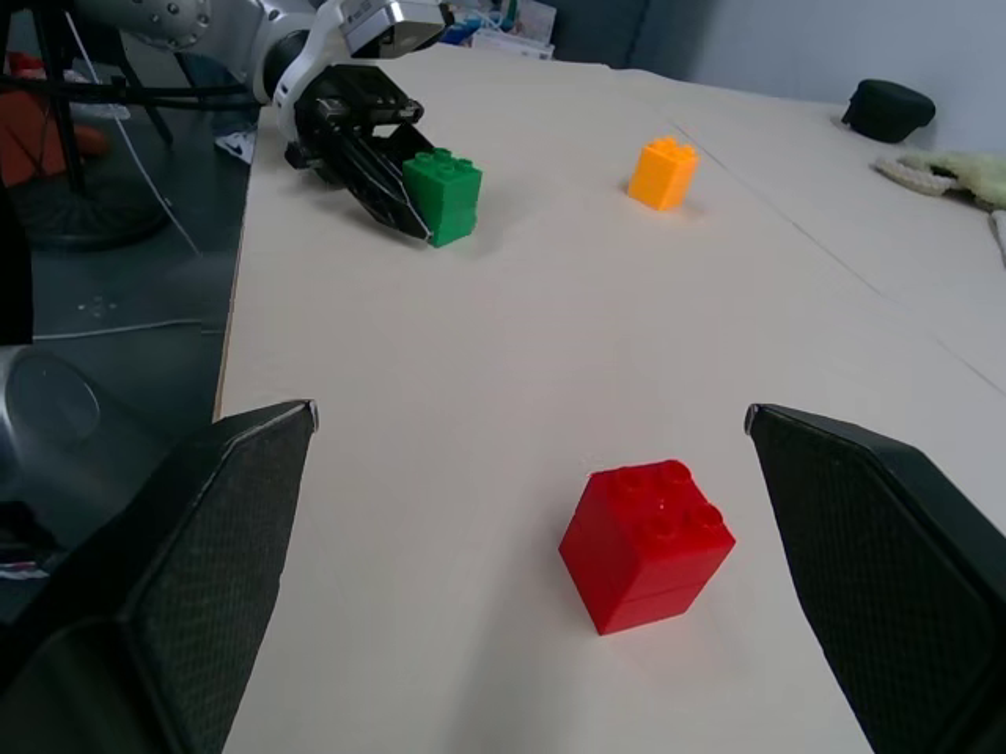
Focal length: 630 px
Query: Sliding the green cube seen at x=442, y=181 straight sideways in the image until it meets the red cube seen at x=645, y=542, which direction would it travel: right or left?
Result: right
Query: If the screen darkens row by row starting at the top, which of the red cube seen at x=645, y=542 or the orange cube seen at x=665, y=168 goes dark first?
Result: the orange cube
Query: If this photo were printed on thin paper and held up to a light, would the green cube seen at x=442, y=181 look to the right or left of the orange cube seen at x=665, y=168 when seen from the front?
Result: left
Query: If you kept only the pixel columns with index above width / 2, would the orange cube seen at x=665, y=168 still be visible?
Result: yes
